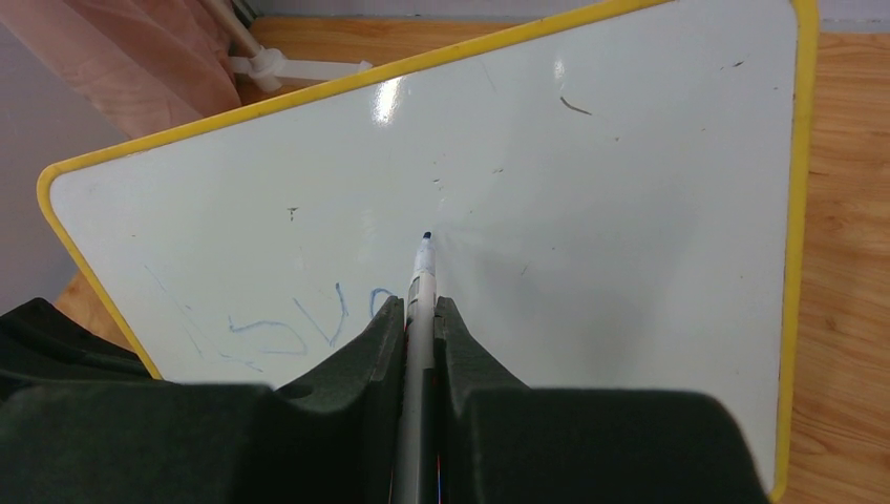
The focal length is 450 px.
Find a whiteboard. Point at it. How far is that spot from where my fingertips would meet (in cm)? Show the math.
Where the fingertips would meet: at (423, 309), depth: about 14.9 cm
Whiteboard: at (583, 149), depth: about 17.6 cm
Ahead = object depth - fingertip depth = 17.6 - 14.9 = 2.7 cm
Right of the fingertips: about 6.1 cm
Down from the fingertips: about -5.9 cm
Total distance = sqrt(ahead^2 + right^2 + down^2) = sqrt(2.7^2 + 6.1^2 + (-5.9)^2) = 8.9 cm
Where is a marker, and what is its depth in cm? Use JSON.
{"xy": [416, 452], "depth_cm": 9.3}
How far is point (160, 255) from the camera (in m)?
0.233
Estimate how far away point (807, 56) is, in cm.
15.1
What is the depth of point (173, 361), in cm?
26.8
